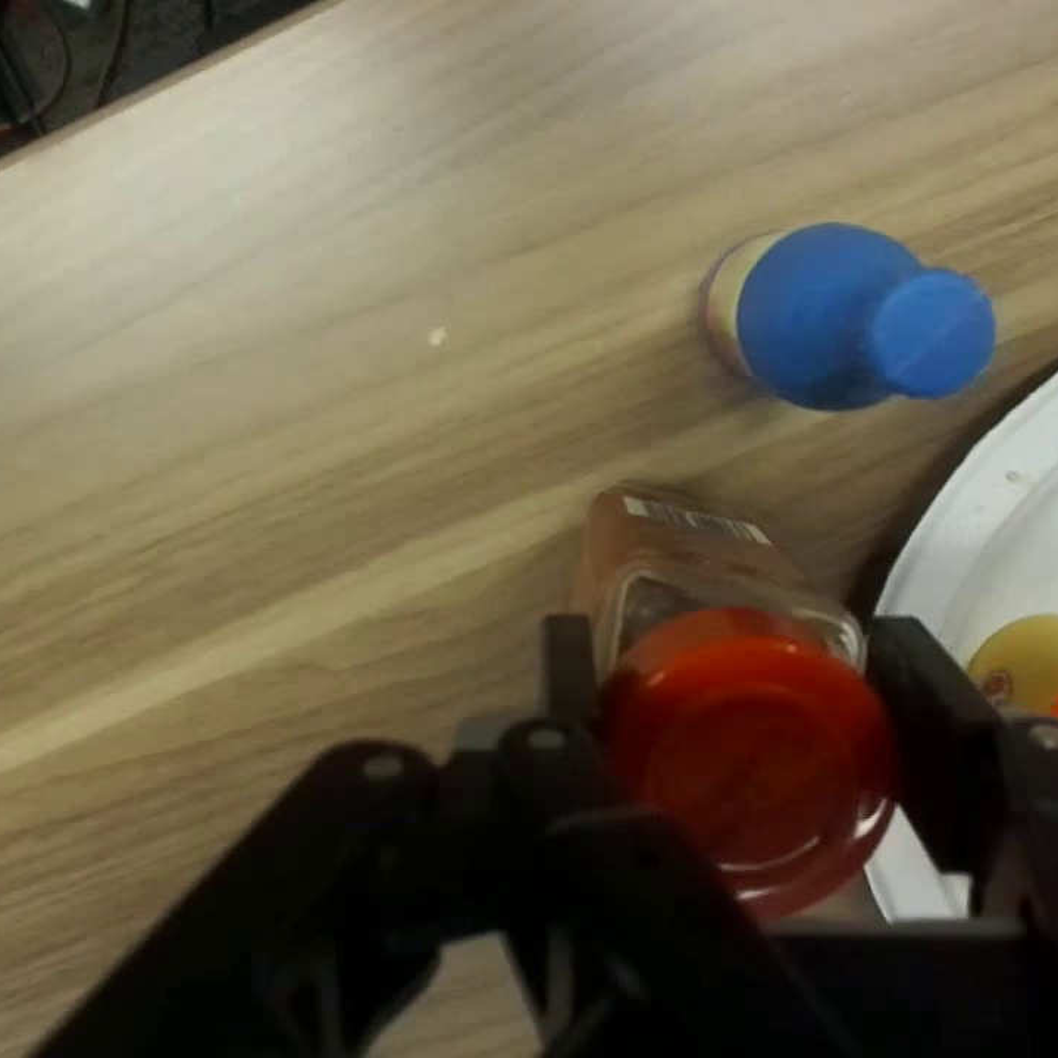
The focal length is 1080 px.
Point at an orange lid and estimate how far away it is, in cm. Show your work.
Position in the image: (745, 732)
Edges: (645, 635), (869, 854)
Apparent size = sqrt((869 - 645)**2 + (854 - 635)**2) = 313 px
Actual size ~ 4.4 cm
Depth = focal length * actual size / apparent size = 1080 * 4.4 / 313 = 15.2 cm
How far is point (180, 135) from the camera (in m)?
0.239
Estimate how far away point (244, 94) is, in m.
0.237
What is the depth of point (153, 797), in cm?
27.9
